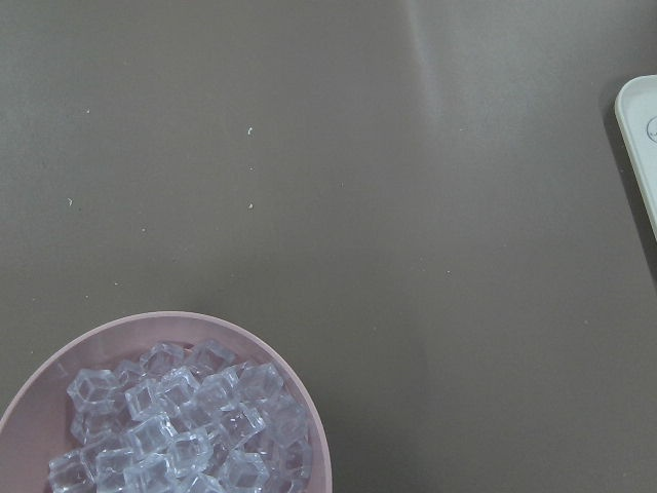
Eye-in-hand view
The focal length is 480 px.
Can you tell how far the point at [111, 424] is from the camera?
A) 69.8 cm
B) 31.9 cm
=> B)
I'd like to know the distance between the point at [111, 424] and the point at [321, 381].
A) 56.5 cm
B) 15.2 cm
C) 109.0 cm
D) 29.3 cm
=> B)
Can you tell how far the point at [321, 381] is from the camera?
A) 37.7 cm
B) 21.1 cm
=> A)
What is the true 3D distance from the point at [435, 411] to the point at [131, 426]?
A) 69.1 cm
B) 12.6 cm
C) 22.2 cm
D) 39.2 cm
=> C)
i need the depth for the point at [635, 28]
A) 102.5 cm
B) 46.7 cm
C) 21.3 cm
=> B)
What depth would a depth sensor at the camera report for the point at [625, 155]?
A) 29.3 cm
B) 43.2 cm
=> B)
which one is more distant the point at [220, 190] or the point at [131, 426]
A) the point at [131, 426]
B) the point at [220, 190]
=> B)
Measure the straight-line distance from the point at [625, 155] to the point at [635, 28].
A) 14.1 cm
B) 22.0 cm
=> A)
